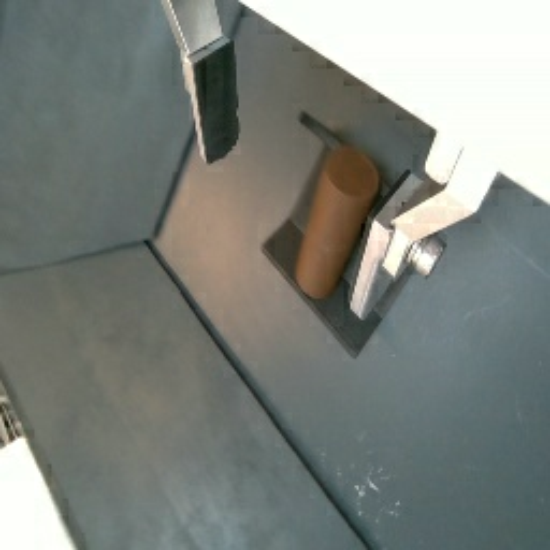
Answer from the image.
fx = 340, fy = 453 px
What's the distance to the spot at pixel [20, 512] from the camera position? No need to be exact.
Looking through the camera, the spot at pixel [20, 512] is about 34 cm away.
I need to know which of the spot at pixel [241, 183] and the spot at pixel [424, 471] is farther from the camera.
Of the spot at pixel [241, 183] and the spot at pixel [424, 471], the one with the larger depth is the spot at pixel [241, 183].
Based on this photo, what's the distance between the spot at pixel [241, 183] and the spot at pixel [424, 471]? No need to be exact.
Taking depth into account, the spot at pixel [241, 183] and the spot at pixel [424, 471] are 29 cm apart.
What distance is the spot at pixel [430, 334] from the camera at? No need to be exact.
From where the picture was taken, the spot at pixel [430, 334] is about 30 cm away.
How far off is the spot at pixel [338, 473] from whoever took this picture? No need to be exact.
From where the picture was taken, the spot at pixel [338, 473] is about 35 cm away.
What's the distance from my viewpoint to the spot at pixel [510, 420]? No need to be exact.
The spot at pixel [510, 420] appears at a camera distance of 27 cm.
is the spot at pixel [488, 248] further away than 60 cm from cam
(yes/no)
No.
